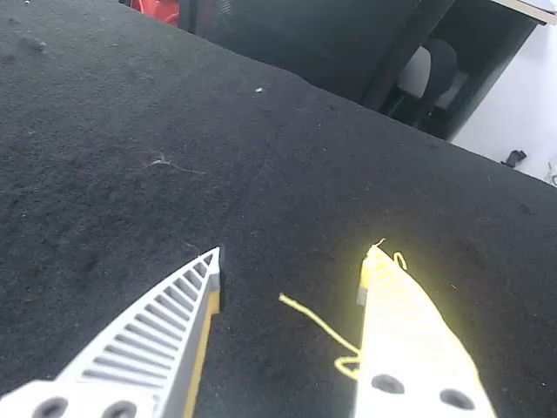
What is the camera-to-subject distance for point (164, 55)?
387 millimetres

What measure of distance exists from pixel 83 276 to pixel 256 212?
0.382 feet

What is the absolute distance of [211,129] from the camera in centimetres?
32.8

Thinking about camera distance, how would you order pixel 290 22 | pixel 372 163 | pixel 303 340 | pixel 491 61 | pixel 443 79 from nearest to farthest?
pixel 303 340, pixel 372 163, pixel 290 22, pixel 443 79, pixel 491 61

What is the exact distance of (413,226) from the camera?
1.029ft

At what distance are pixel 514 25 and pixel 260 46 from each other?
1.291 m

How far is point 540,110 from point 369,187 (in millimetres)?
1776

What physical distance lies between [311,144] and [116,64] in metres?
0.188

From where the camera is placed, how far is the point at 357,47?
2.169ft

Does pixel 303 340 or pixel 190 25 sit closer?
pixel 303 340

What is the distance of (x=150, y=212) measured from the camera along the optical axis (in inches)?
10.00

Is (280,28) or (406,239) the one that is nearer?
(406,239)

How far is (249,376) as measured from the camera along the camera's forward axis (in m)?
0.201

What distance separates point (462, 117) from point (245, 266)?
6.192ft

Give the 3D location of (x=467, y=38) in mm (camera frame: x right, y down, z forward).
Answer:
(794, -658, 1578)

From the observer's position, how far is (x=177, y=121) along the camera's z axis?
1.062ft

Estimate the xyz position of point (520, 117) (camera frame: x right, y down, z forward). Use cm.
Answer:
(110.7, -38.5, 174.4)

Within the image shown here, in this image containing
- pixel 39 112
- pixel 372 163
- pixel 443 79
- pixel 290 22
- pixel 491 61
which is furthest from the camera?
pixel 491 61

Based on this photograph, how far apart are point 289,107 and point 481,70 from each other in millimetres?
1601

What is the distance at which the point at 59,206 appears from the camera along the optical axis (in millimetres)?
240

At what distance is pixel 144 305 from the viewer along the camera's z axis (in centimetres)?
10.4

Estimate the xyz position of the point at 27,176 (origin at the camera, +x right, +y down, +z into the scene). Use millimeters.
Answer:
(-150, -18, 249)

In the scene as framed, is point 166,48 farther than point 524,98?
No
